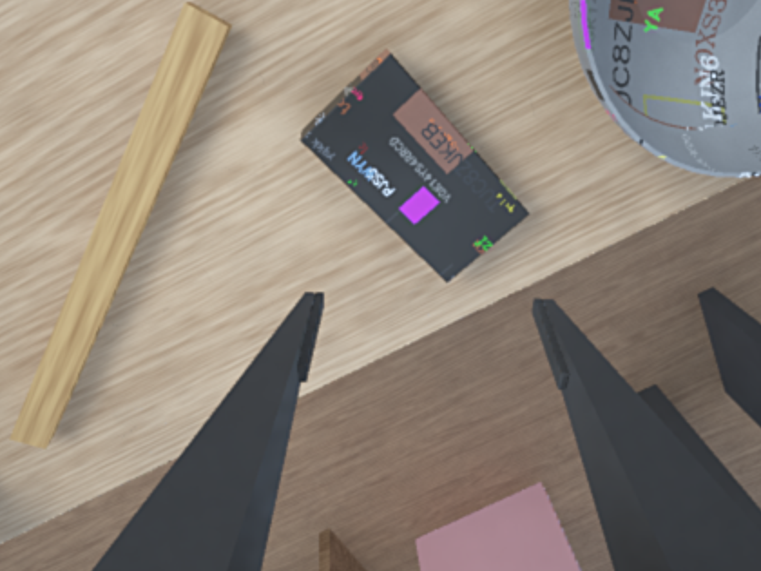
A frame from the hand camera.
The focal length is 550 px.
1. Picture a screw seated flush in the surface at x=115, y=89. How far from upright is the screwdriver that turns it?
0°
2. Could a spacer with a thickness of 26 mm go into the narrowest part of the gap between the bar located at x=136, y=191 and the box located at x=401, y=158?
Yes
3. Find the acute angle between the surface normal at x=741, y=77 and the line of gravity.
34°
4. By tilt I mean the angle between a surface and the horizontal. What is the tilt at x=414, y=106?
0°
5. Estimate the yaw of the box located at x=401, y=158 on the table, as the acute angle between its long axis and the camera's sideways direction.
47°
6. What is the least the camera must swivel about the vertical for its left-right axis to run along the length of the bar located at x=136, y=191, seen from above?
61°
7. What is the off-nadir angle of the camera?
30°
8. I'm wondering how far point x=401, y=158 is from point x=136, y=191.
129 mm
